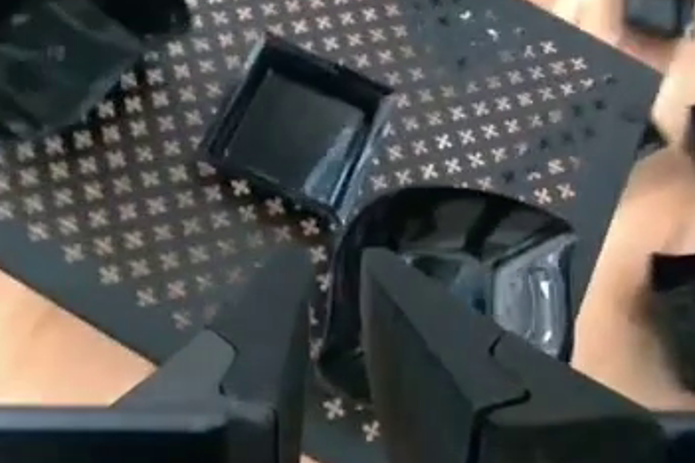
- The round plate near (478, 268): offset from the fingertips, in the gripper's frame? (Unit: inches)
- 2.4 inches to the right; 2.3 inches down; 4.5 inches forward
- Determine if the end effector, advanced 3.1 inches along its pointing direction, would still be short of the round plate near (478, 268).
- yes
